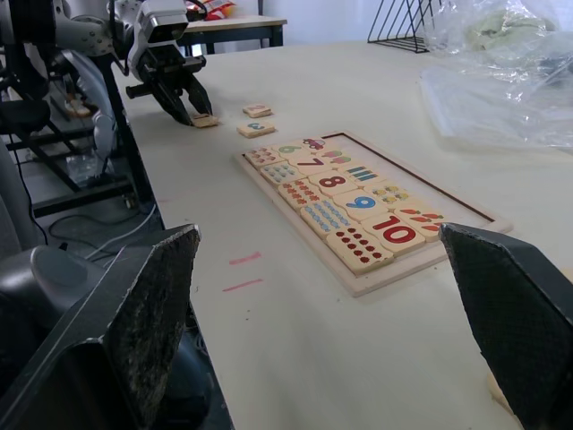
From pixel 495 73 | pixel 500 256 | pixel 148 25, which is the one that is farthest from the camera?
pixel 495 73

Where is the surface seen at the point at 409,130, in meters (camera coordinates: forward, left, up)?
(0.380, -0.132, 0.093)

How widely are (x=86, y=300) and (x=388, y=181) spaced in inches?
9.97

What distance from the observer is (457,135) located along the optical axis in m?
0.322

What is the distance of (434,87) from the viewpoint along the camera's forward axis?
42.2 centimetres

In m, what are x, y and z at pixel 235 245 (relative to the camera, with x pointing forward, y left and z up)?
(0.229, 0.034, -0.020)

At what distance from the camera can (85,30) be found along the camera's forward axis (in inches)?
16.22

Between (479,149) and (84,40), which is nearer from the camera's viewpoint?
(479,149)

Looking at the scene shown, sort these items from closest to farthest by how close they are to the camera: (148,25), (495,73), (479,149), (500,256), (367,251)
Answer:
1. (500,256)
2. (367,251)
3. (479,149)
4. (148,25)
5. (495,73)

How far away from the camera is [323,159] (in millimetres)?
317

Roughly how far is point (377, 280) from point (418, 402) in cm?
6.7

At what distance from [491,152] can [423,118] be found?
101mm

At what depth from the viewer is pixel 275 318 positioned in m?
0.179

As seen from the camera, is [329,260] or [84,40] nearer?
[329,260]

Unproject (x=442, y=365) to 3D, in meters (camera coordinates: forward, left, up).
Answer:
(0.153, -0.068, -0.066)

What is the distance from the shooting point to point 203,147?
14.27 inches

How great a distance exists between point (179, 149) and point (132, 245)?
0.305 m

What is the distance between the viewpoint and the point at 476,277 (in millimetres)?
84

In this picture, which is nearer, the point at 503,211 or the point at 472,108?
the point at 503,211

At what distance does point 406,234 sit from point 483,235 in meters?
0.143

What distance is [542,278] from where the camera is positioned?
2.57 inches

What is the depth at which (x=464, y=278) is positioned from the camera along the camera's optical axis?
9.0 centimetres

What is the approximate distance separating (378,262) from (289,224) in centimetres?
6.8
